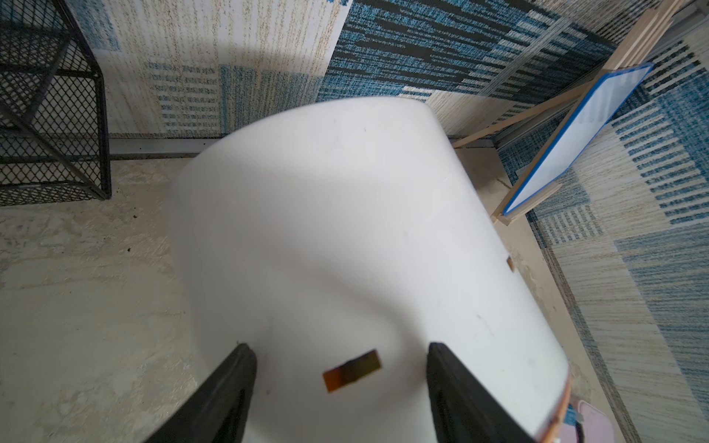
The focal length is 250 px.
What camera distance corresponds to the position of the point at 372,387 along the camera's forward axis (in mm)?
88

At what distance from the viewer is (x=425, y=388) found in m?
0.09

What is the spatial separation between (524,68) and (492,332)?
0.51 m

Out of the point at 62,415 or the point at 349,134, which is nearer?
the point at 349,134

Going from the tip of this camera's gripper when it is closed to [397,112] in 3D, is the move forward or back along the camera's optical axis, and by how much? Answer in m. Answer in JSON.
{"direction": "forward", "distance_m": 0.031}

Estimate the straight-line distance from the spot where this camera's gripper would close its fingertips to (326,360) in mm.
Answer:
8

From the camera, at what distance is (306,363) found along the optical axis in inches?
3.59

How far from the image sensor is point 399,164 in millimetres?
117

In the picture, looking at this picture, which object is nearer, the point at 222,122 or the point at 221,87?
the point at 221,87

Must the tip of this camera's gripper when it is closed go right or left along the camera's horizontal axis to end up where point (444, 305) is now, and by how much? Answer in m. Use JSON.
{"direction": "right", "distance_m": 0.041}

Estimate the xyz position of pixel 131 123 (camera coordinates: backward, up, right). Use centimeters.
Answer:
(-30.2, 10.5, -25.8)

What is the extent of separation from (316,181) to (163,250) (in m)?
0.26

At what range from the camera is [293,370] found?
0.301 feet

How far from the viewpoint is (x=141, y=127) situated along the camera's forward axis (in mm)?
312

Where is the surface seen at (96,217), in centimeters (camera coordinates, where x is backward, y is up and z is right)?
(-26.5, -0.2, -26.4)

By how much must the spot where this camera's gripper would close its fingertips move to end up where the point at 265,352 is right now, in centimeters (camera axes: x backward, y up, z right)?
(0.0, 0.1, -3.0)

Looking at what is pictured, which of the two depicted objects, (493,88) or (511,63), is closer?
(511,63)

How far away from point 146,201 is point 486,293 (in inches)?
13.61

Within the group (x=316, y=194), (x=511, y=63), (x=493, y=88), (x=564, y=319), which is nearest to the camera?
(x=316, y=194)

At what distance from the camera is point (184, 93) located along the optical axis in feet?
0.95

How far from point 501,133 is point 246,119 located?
630mm

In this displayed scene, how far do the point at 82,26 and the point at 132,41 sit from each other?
33mm

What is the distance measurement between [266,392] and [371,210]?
3.07 inches

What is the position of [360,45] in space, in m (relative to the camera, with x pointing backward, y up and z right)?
(-0.302, 0.194, 0.022)

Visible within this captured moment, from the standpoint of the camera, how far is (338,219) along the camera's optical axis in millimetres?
101

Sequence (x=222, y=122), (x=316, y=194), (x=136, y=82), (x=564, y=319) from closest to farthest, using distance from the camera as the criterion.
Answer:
(x=316, y=194), (x=136, y=82), (x=222, y=122), (x=564, y=319)

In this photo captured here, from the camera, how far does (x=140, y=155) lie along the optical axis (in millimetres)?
304
